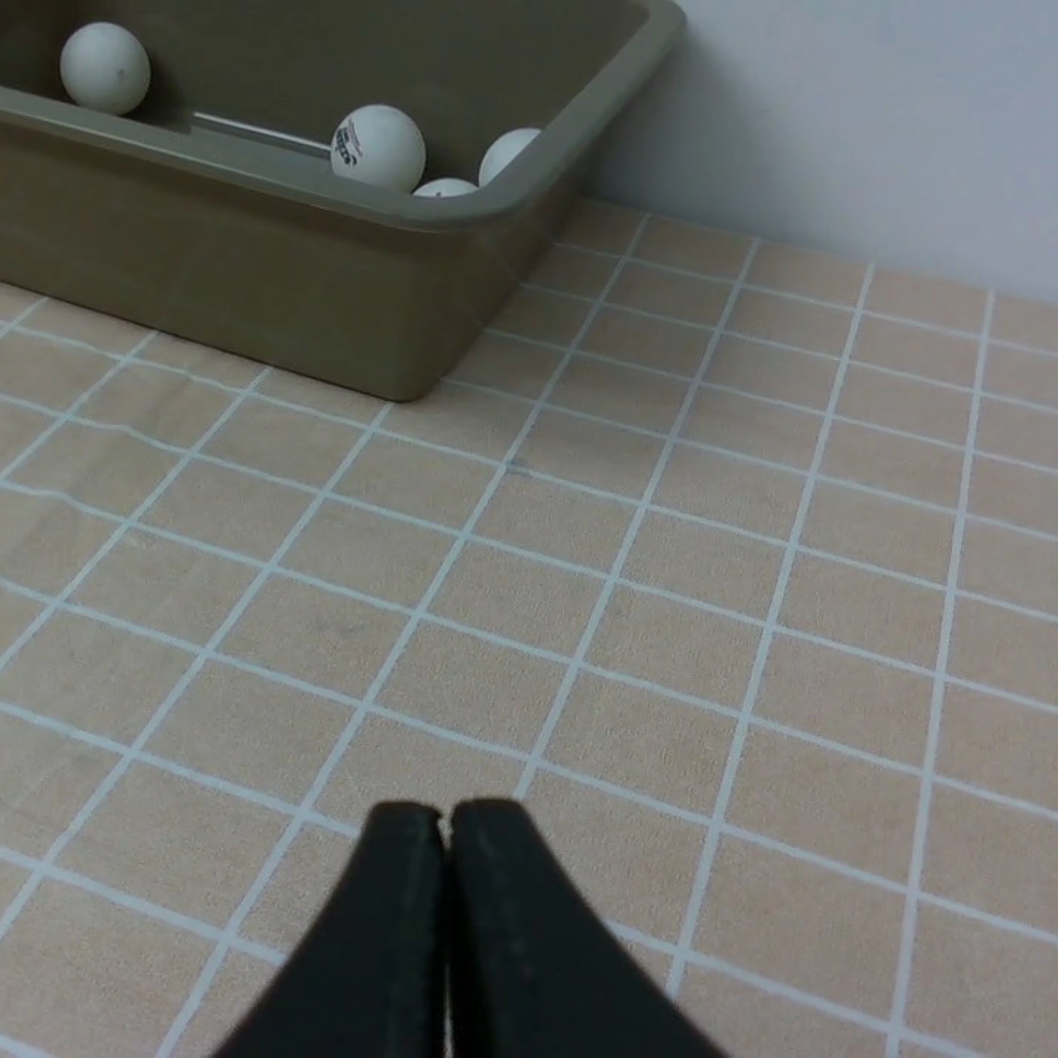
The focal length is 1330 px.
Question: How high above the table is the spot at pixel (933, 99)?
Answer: Its height is 70 millimeters.

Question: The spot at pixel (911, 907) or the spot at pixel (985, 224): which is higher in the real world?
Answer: The spot at pixel (985, 224) is higher.

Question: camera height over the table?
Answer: It's 269 millimeters up.

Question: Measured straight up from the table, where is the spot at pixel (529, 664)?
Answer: Its height is 0 millimeters.

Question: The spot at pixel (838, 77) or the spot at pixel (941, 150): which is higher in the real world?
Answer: The spot at pixel (838, 77) is higher.

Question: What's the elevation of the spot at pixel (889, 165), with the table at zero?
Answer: Its height is 41 millimeters.

